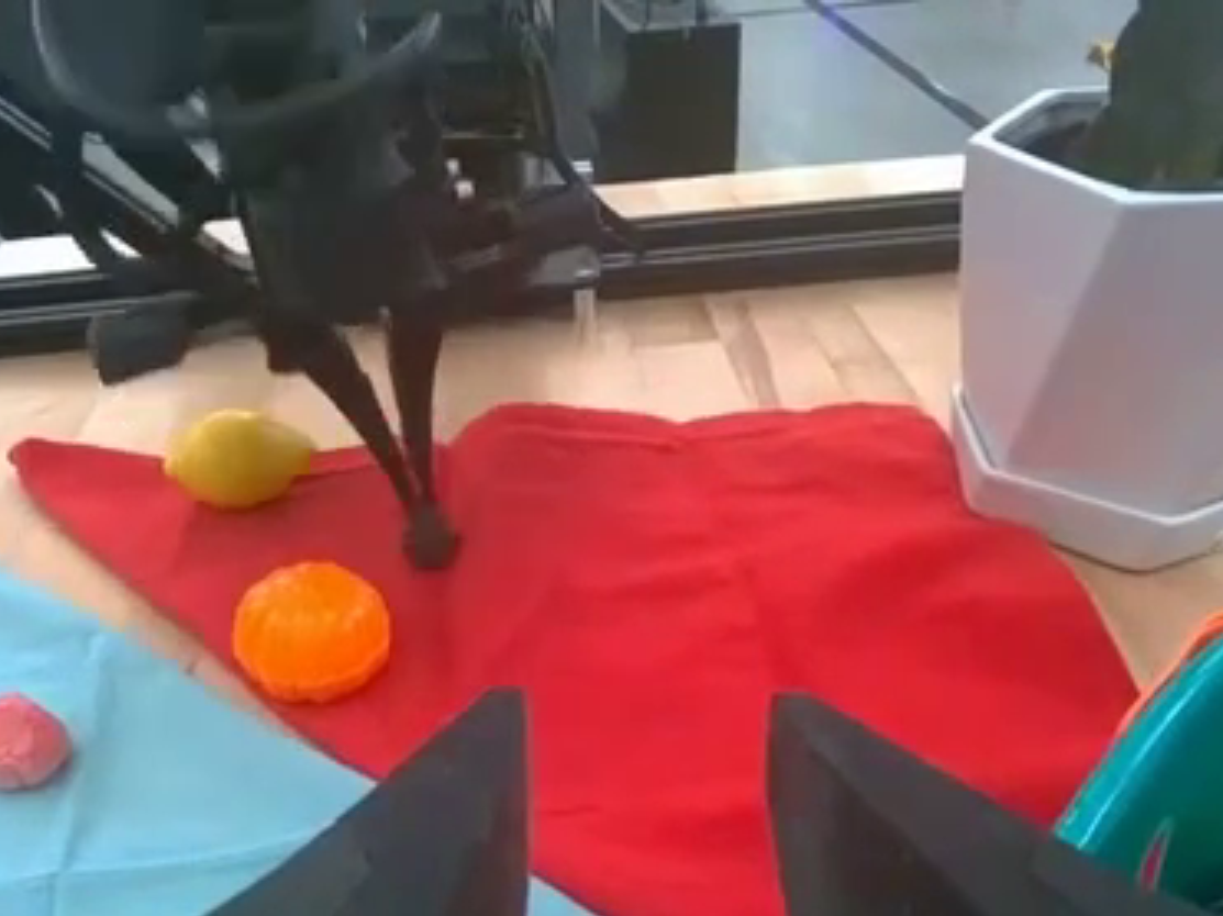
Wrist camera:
Operator: Pick the farther one: the lemon at pixel x=235, y=456 or the orange at pixel x=308, y=621.
Robot: Of the lemon at pixel x=235, y=456 and the orange at pixel x=308, y=621, the more distant from the viewpoint is the lemon.
Operator: Determine the physical width of the lemon at pixel x=235, y=456. In inches, please.
Robot: To fit around the lemon at pixel x=235, y=456, the fingers should spread 1.9 in.
Operator: What's the actual width across the orange at pixel x=308, y=621 in inches?
Robot: The width across the orange at pixel x=308, y=621 works out to 2.1 in.
